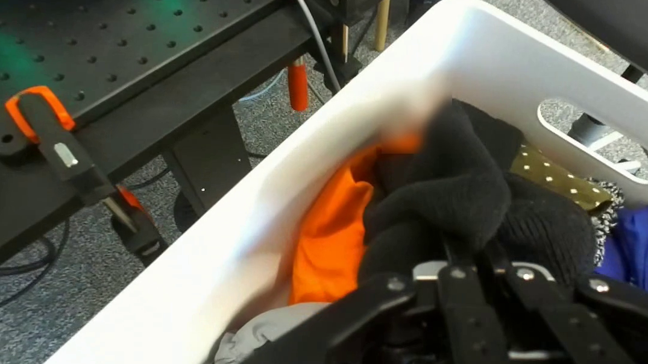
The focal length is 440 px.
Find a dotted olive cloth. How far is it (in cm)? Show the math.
Pixel: (553, 177)
Endpoints: (516, 155), (607, 204)
Size in the image = sqrt((607 - 516)^2 + (204 - 155)^2) = 103 px
Actual size ≈ 7.0 cm
Depth = focal length * actual size / size in the image = 440 * 7.0 / 103 = 29.9 cm
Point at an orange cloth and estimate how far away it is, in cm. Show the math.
Pixel: (330, 234)
Endpoints: (307, 302), (376, 146)
Size in the image = sqrt((376 - 307)^2 + (302 - 146)^2) = 171 px
Actual size ≈ 12.6 cm
Depth = focal length * actual size / size in the image = 440 * 12.6 / 171 = 32.4 cm
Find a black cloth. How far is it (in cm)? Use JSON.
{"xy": [445, 204], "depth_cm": 15.4}
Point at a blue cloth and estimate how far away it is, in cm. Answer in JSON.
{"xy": [641, 247], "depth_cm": 32.4}
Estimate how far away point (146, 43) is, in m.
0.345
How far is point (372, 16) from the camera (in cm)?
150.4
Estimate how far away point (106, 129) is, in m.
0.318
